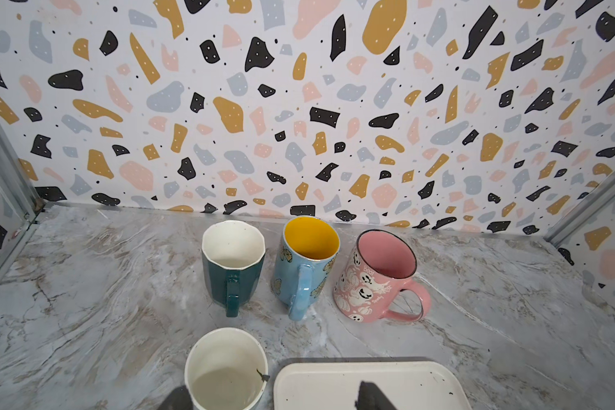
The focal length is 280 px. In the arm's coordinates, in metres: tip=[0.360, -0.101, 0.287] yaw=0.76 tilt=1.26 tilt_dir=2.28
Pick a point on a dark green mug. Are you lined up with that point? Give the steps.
Dark green mug: pixel (233, 242)
Spot straight below the gripper: below the image
Offset right in the image ≈ -0.030 m
Offset up in the image ≈ 0.256 m
Image right, in the arm's axes = (cos(yaw), sin(yaw)) = (cos(0.76), sin(0.76)) = (0.725, 0.689)
Image up, in the arm's axes = (-sin(yaw), cos(yaw)) = (-0.689, 0.725)
Move = offset right × image right + offset up × image up = -0.030 × (0.725, 0.689) + 0.256 × (-0.689, 0.725) = (-0.198, 0.165) m
Goal = tip + move = (0.360, -0.101) + (-0.198, 0.165) = (0.162, 0.064) m
Distance to move = √((-0.198)² + 0.165²) = 0.258 m
Lined up (within 0.02 m)? 0.258 ≥ 0.02, so no
